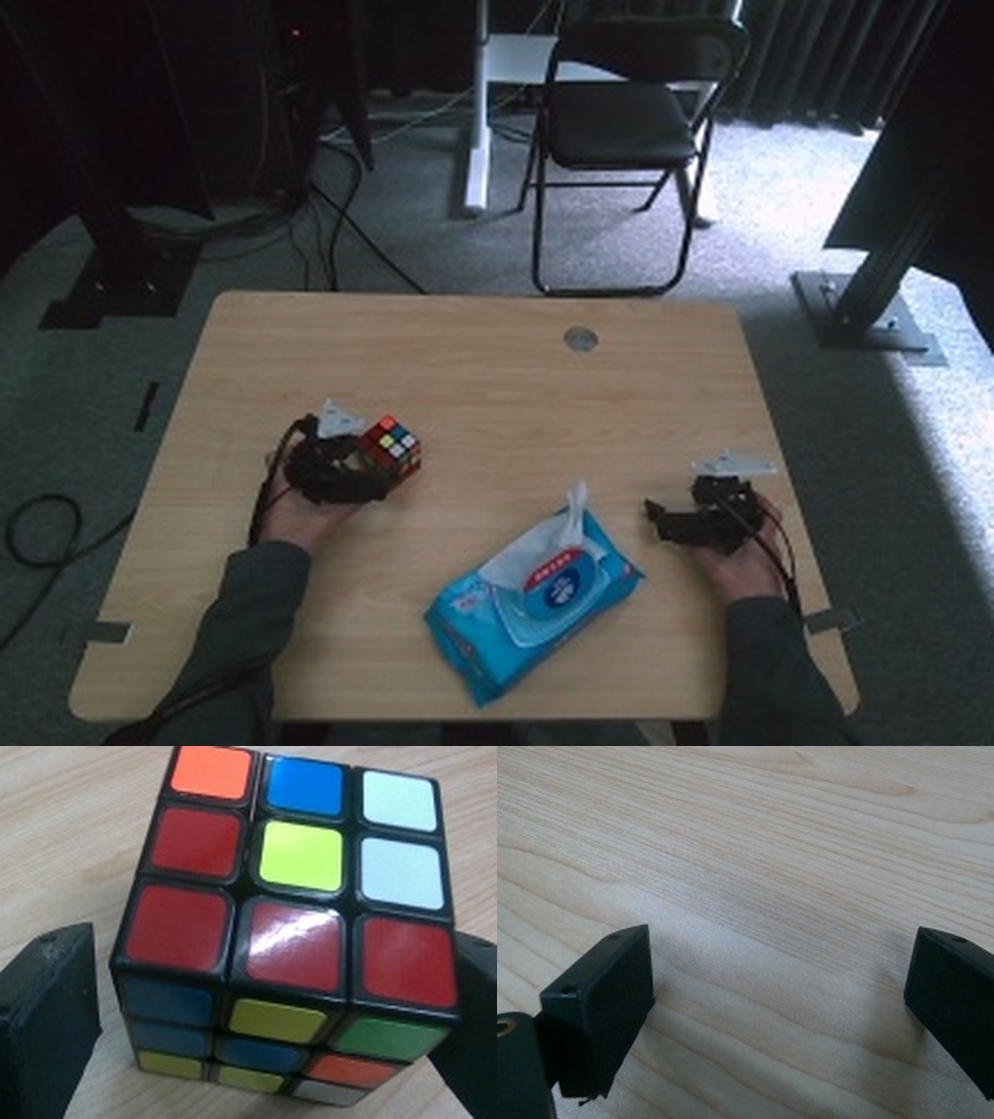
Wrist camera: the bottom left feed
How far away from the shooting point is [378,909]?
0.073m

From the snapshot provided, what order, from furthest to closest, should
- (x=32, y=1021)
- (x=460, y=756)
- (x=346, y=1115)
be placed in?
(x=460, y=756)
(x=346, y=1115)
(x=32, y=1021)

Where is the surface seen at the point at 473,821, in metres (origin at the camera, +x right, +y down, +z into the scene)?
(0.080, -0.040, 0.182)

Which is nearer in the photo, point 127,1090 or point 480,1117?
point 480,1117

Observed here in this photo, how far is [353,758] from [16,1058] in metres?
0.169

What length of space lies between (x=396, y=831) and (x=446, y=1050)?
0.040 meters

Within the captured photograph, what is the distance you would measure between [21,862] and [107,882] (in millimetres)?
29

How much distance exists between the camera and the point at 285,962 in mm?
74

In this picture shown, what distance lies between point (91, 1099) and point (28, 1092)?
5.3 centimetres

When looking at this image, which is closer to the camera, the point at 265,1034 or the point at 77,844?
the point at 265,1034

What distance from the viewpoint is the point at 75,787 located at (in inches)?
6.66

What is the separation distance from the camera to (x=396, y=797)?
0.100 meters

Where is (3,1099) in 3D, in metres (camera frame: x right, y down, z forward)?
(-0.035, 0.024, 0.066)

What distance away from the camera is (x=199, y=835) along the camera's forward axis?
0.251ft

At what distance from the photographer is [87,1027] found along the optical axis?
0.297ft

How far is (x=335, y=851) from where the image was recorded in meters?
0.078

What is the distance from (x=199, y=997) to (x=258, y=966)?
10mm

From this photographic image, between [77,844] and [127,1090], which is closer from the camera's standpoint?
[127,1090]

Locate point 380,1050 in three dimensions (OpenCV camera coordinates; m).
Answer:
(0.020, 0.018, 0.075)

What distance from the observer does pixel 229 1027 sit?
0.075 m

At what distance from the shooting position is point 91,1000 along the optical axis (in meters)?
0.093

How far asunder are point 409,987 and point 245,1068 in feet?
0.142

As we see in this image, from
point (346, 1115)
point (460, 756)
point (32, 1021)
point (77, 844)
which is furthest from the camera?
point (460, 756)
